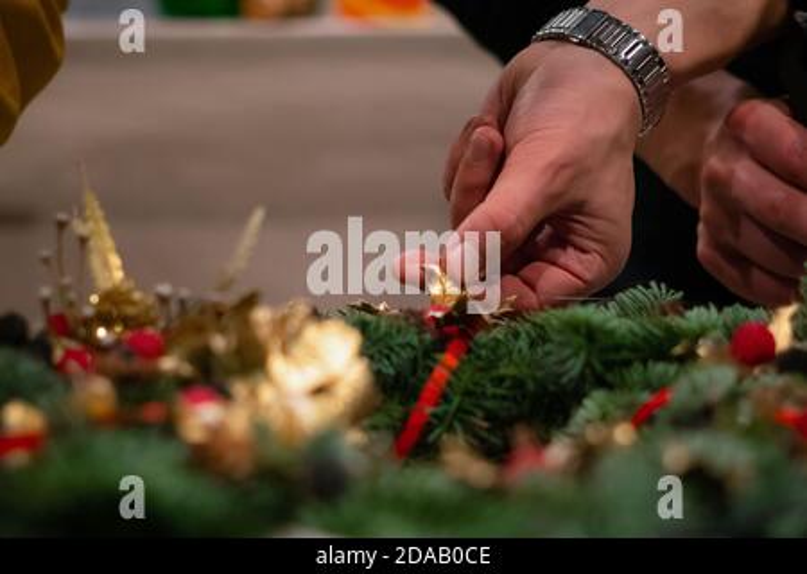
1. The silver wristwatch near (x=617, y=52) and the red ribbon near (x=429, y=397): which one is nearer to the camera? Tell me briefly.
It looks like the red ribbon is nearer.
